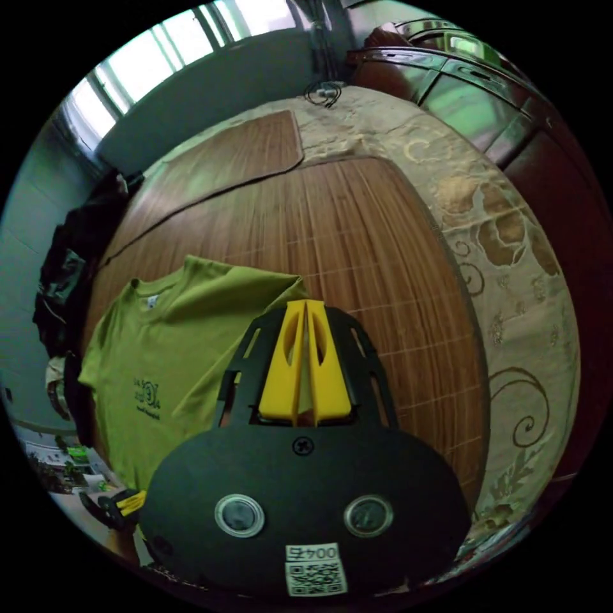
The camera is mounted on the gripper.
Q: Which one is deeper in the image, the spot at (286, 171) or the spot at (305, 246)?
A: The spot at (286, 171)
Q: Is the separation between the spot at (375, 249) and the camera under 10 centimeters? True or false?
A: False
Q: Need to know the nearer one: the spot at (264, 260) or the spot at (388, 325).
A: The spot at (388, 325)
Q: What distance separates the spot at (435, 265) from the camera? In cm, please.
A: About 19.1 centimeters
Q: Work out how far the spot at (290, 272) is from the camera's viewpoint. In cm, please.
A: About 23.1 centimeters
